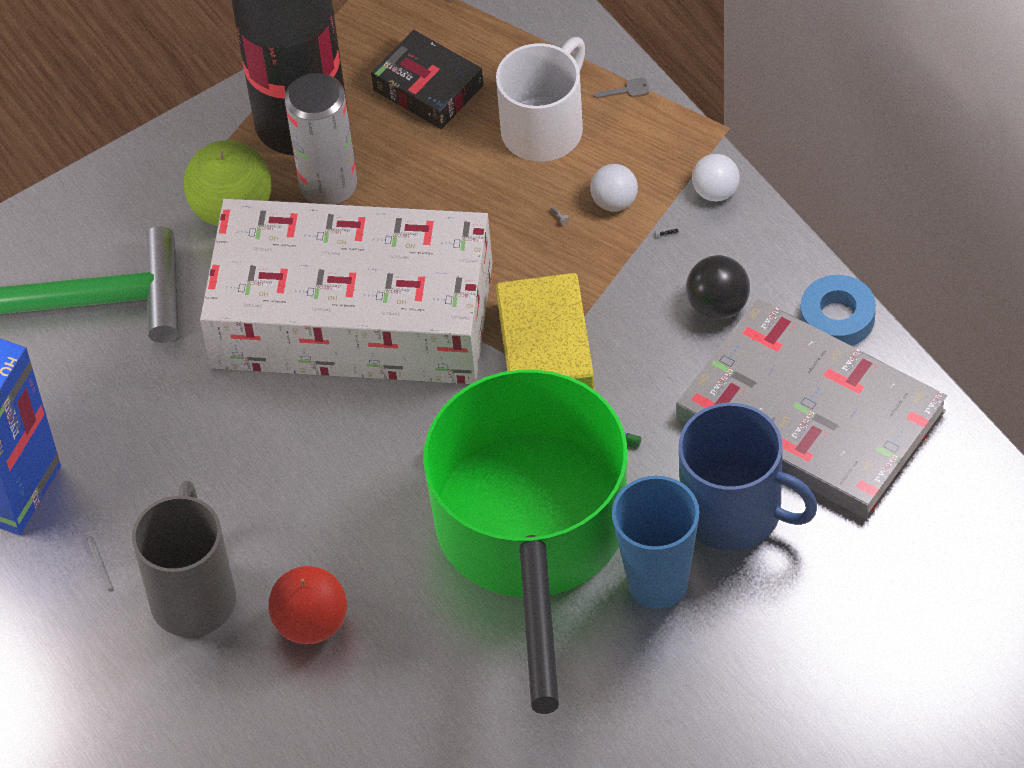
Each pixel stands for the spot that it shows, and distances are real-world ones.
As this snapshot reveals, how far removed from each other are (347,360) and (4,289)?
1.055 feet

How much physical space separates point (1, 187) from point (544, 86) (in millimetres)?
1010

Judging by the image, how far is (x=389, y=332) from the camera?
9.842 feet

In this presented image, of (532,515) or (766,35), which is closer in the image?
(532,515)

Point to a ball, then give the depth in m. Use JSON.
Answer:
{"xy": [715, 177], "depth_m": 3.119}

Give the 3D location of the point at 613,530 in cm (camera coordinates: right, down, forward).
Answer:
(8.5, 12.3, 291.5)

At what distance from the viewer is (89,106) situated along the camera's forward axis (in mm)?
4071

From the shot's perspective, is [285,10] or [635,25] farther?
[635,25]

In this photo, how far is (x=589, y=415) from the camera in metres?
2.959

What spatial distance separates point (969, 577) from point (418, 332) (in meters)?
0.513

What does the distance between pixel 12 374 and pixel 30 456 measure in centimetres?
11.3

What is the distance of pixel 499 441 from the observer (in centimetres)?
301.4

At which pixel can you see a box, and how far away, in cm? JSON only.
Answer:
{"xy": [427, 79], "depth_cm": 321.4}

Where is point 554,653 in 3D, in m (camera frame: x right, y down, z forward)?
(0.034, 0.215, 2.774)

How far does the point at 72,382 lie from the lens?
3.077 m

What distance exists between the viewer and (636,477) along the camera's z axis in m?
2.990

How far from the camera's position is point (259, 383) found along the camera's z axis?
306.6 centimetres

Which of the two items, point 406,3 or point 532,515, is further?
point 406,3

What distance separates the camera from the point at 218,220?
3.127 m
